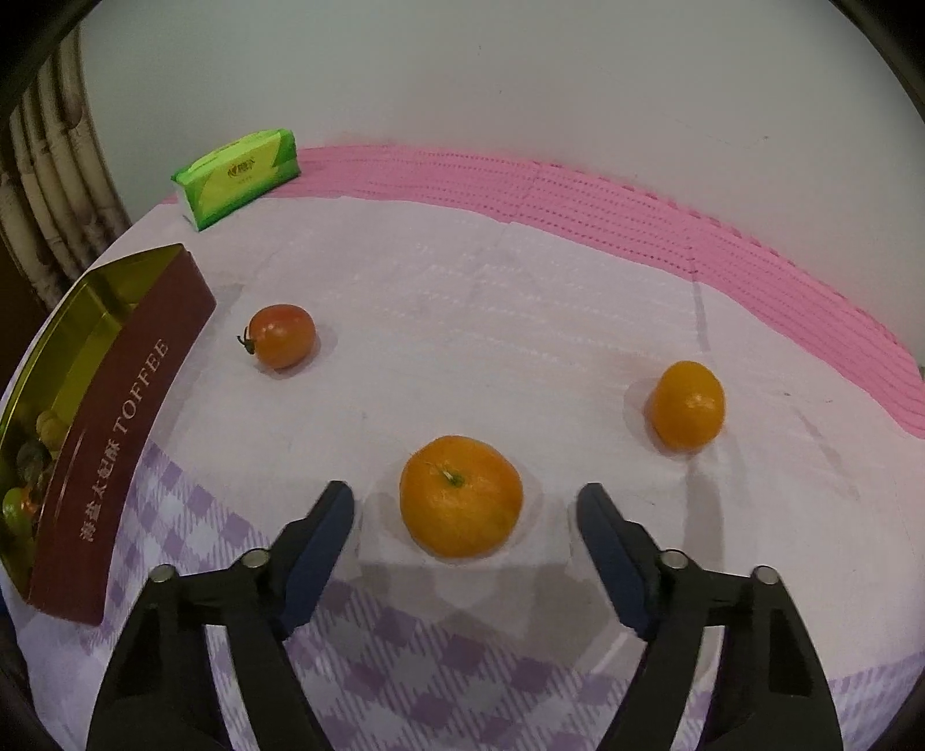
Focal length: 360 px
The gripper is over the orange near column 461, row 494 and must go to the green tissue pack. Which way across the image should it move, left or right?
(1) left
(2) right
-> 1
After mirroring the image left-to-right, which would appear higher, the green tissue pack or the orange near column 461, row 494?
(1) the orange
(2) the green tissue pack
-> 2
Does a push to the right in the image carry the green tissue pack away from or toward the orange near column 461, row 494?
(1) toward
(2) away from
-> 1
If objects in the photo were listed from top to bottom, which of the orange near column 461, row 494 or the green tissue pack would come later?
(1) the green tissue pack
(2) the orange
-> 2
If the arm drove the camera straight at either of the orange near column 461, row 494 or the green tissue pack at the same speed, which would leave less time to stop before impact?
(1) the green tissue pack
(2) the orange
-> 2
